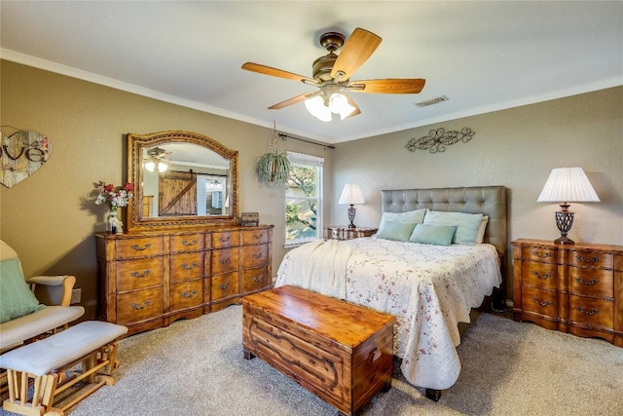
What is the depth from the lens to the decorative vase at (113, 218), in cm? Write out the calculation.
Edges: (112, 207), (115, 233)
Real size across the line of sight: about 27.2 cm
Apparent size = sqrt((115 - 112)^2 + (233 - 207)^2) = 26 px
Focal length: about 280 px
Distance = focal length * real size / apparent size = 280 * 27.2 / 26 = 292.9 cm
